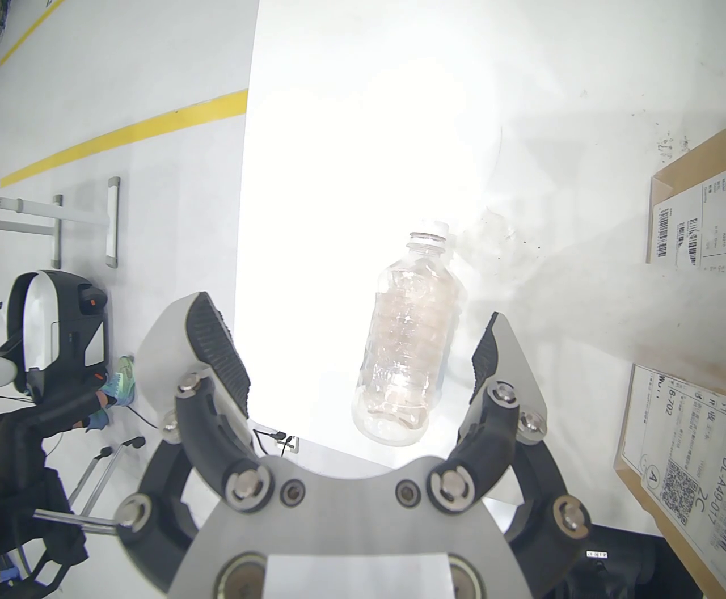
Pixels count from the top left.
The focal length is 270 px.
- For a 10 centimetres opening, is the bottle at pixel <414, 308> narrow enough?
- Yes
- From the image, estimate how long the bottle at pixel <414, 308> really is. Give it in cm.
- Approx. 18.0 centimetres
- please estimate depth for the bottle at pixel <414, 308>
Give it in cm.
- Approx. 21.1 centimetres
